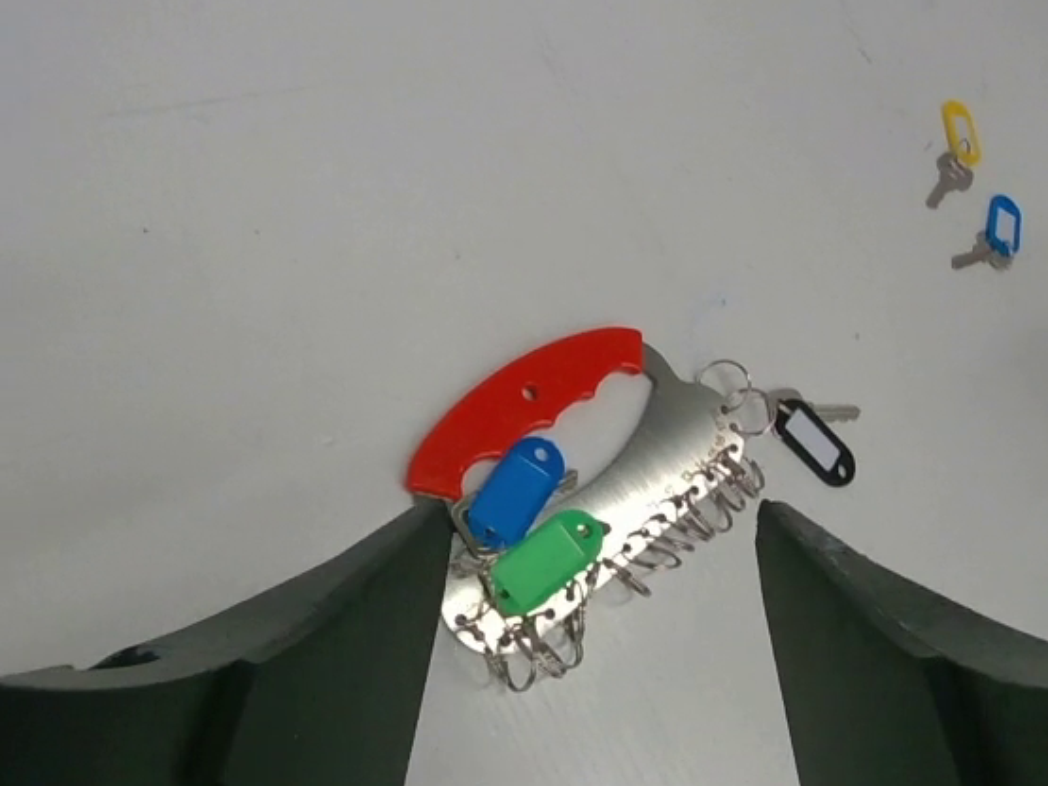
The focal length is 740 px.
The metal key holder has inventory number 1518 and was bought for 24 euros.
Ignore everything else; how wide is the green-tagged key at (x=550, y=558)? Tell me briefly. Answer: 2.3 cm wide.
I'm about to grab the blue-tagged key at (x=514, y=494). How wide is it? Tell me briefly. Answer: About 2.3 cm across.
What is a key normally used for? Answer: A key is normally used to open or close a lock.
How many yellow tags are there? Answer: One yellow tag.
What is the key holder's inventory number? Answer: The key holder's inventory number is 1518.
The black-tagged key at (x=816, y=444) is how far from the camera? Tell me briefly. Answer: Around 33.6 cm.
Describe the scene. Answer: A metal key holder with a red grip and a row of small rings lies on a pale surface, with colored key tags on and beside it. Two more tagged keys lie apart at the upper right. Dark gripper fingers reach in from the bottom corners.
